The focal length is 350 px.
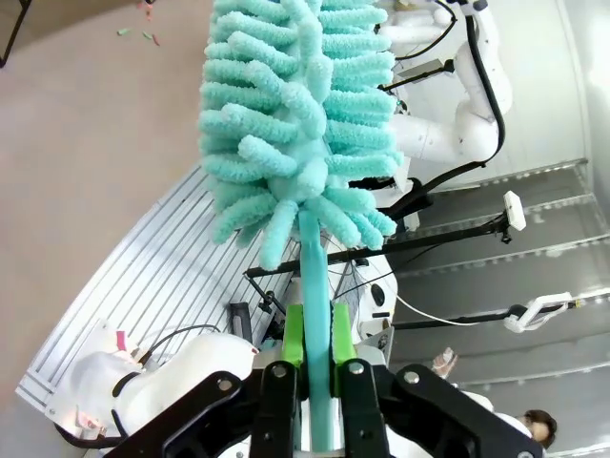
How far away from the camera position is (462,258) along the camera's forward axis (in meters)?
3.036

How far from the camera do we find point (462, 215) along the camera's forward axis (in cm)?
350.7

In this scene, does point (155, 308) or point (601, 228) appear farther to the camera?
point (601, 228)

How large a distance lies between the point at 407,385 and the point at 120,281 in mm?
686

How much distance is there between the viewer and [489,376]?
2089 millimetres

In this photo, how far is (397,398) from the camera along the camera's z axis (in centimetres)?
9.7

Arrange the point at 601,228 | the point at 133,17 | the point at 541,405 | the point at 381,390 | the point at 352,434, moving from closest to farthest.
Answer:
the point at 352,434 < the point at 381,390 < the point at 133,17 < the point at 541,405 < the point at 601,228

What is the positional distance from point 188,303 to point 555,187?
11.739 ft

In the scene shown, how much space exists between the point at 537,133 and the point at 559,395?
2735 millimetres

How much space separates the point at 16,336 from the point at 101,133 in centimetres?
35.9

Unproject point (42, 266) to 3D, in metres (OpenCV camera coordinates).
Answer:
(-0.381, 0.047, 0.396)

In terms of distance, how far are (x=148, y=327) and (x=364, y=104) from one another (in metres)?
0.704

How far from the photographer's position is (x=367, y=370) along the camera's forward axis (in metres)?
0.104

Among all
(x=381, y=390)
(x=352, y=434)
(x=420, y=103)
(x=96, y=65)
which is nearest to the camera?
(x=352, y=434)

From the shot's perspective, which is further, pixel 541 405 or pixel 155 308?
pixel 541 405

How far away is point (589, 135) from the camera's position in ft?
8.824

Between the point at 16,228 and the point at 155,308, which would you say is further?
the point at 155,308

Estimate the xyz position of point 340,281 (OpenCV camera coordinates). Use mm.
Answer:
(118, 161, 1155)

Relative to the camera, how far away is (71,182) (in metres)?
0.455

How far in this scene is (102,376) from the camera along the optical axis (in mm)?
493

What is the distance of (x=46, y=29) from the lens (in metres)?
0.405

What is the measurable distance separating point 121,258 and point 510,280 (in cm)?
285.2

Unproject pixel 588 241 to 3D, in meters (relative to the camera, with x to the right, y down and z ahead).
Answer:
(2.409, 0.066, 2.244)
